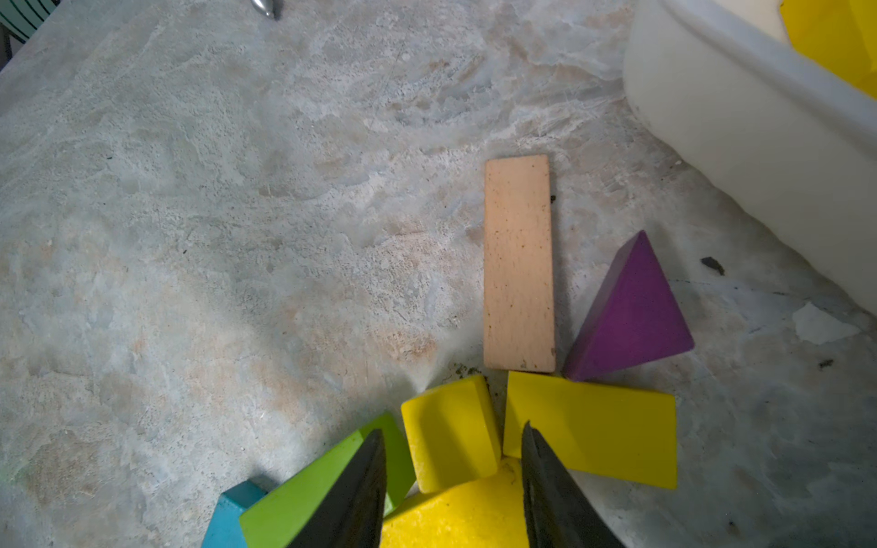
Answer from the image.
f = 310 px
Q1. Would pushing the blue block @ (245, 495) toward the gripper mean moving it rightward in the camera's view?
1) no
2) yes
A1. 2

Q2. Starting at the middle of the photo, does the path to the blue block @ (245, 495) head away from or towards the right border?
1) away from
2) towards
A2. 1

